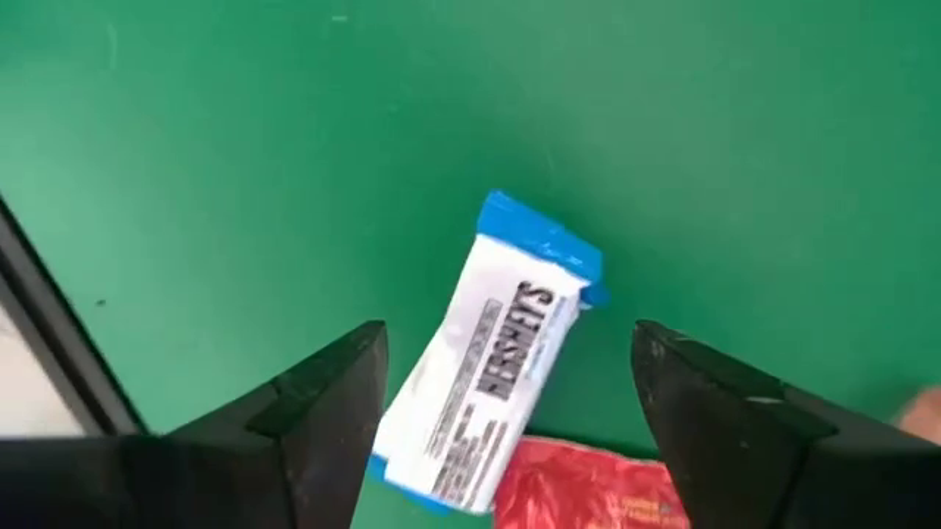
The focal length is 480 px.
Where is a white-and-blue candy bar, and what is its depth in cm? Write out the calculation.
Pixel: (493, 360)
Edges: (426, 500), (556, 223)
Size in pixels = sqrt((556 - 426)**2 + (500 - 223)**2) = 306 px
Real size ~ 8.7 cm
Distance from the camera = focal length * real size / size in pixels = 480 * 8.7 / 306 = 13.6 cm
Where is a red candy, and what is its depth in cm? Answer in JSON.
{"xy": [603, 492], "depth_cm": 13.9}
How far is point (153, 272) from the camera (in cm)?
16.3
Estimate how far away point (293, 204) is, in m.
0.15
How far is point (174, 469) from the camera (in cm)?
4.0
